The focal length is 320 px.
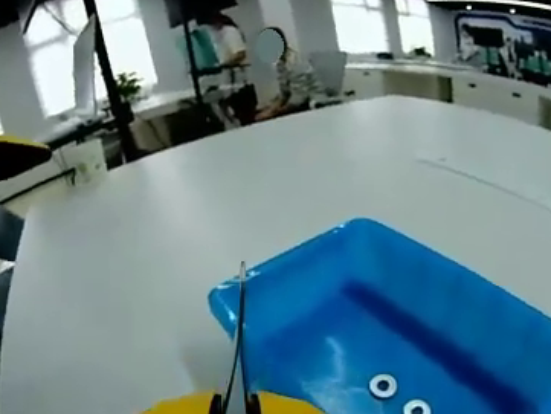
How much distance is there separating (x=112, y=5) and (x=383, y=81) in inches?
139.19

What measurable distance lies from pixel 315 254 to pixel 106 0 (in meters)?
4.717

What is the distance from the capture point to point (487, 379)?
5.33 inches

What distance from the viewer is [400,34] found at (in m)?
5.581

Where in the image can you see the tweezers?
(238, 335)

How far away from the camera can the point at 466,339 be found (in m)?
0.153

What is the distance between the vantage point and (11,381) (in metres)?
0.156

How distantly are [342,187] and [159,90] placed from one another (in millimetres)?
4334

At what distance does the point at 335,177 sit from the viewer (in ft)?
1.400

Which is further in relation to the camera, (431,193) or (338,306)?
(431,193)

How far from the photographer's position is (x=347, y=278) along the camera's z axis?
8.68 inches

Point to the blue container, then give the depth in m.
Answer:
[350, 281], 0.221 m

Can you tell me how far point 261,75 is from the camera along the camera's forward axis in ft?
12.459

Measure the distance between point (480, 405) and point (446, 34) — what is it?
27.034 feet

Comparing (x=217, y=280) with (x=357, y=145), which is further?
(x=357, y=145)

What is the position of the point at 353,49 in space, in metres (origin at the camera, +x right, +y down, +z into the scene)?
(1.426, -2.757, 5.078)

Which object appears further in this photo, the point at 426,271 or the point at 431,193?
the point at 431,193

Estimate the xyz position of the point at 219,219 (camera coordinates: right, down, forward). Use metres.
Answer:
(-0.063, 0.014, 0.358)

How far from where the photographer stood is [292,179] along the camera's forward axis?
438 millimetres
